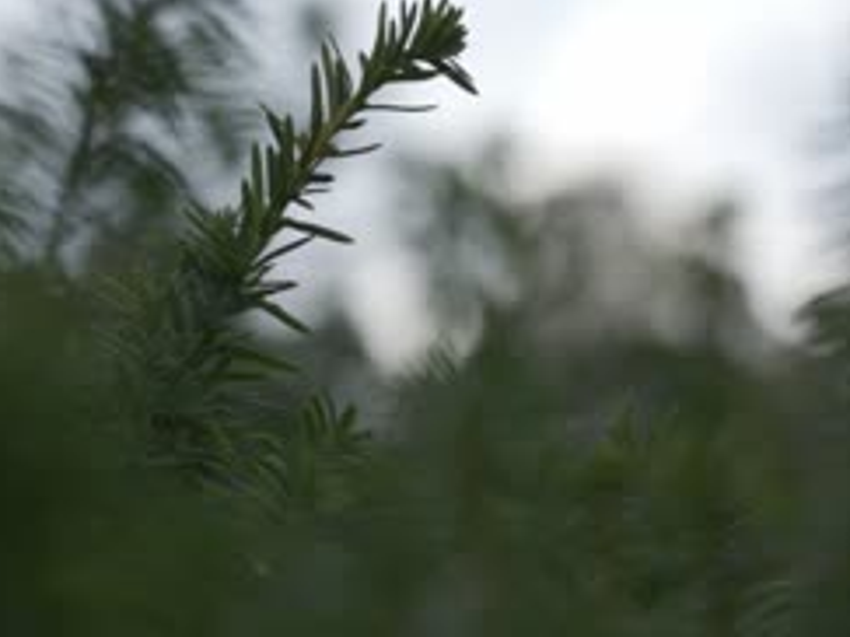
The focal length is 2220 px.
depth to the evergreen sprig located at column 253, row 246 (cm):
51.7
